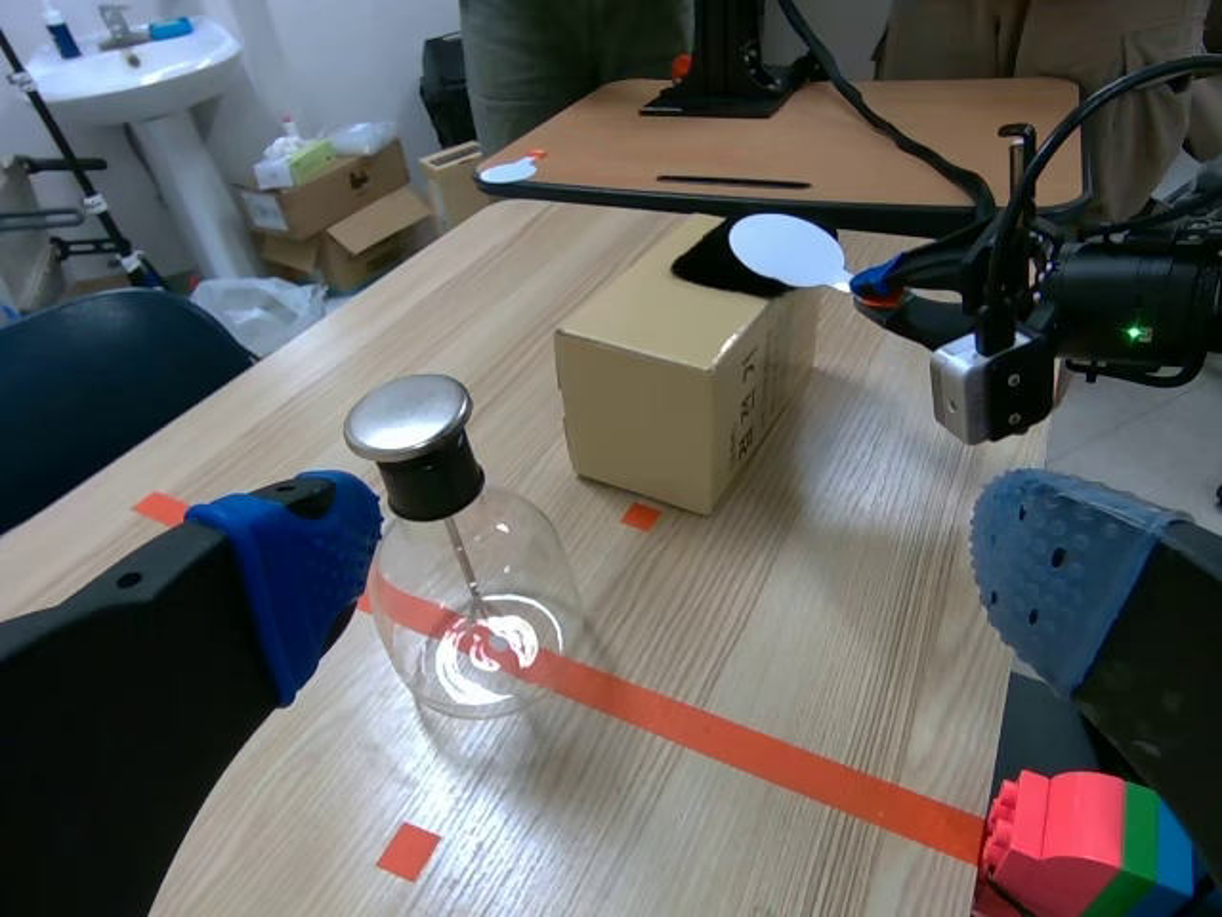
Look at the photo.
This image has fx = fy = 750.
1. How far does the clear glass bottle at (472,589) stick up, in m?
0.153 metres
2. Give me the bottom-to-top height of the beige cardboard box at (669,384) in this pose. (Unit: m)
0.106 metres
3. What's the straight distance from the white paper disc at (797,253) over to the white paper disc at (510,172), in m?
0.578 metres
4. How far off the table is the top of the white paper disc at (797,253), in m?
0.120 metres
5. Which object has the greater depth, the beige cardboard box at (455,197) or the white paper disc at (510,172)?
The beige cardboard box
